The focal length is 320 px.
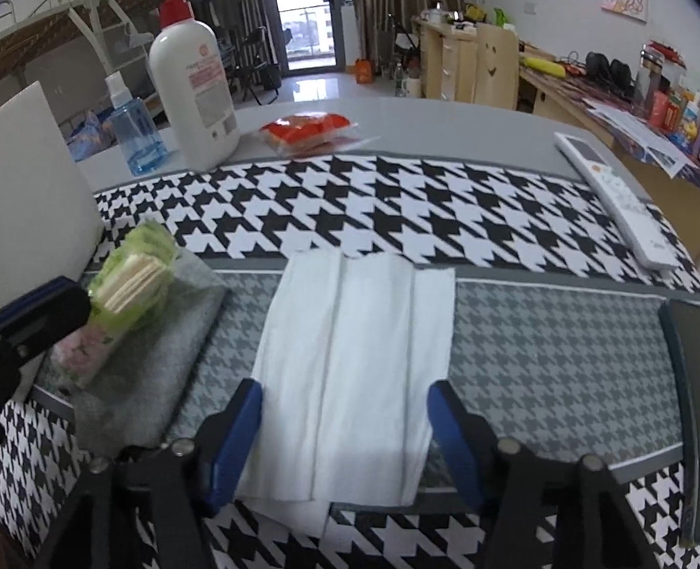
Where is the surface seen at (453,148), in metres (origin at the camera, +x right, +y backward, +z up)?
(0.093, -0.253, 0.124)

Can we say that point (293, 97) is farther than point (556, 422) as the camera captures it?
Yes

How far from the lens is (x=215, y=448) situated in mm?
72

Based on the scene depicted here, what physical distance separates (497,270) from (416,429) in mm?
102

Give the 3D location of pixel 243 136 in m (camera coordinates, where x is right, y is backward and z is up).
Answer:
(-0.115, -0.301, 0.163)

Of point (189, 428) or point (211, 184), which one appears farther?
point (211, 184)

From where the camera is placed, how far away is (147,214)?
0.752 feet

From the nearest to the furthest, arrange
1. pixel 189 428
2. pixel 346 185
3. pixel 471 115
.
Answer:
pixel 189 428 < pixel 346 185 < pixel 471 115

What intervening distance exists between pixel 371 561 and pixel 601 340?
0.157 m

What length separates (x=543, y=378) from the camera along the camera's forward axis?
12.2cm

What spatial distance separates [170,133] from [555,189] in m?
0.471

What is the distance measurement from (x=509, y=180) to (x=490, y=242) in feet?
0.277

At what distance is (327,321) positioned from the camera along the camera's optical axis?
13.8cm

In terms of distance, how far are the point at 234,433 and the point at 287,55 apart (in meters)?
4.109

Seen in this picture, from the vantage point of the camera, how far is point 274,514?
9.3 cm

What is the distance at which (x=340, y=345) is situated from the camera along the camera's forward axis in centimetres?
13.2

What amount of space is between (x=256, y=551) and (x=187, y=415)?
2.73 inches

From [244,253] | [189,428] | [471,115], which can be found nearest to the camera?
[189,428]

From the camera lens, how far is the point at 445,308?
5.68 inches

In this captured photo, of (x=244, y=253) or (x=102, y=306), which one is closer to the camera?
(x=102, y=306)

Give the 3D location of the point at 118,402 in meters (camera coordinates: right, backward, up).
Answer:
(-0.116, -0.117, -0.057)

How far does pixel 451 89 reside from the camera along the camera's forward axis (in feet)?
4.608

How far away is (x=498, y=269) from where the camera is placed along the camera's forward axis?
0.164 m
